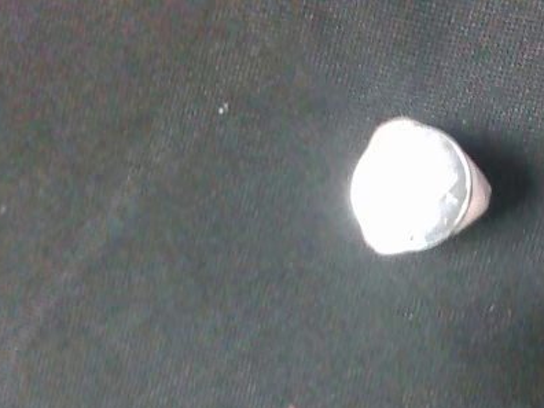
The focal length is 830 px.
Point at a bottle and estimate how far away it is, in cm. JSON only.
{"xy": [410, 187], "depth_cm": 22.9}
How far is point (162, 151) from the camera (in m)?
0.32
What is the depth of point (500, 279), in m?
0.31
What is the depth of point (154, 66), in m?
0.32
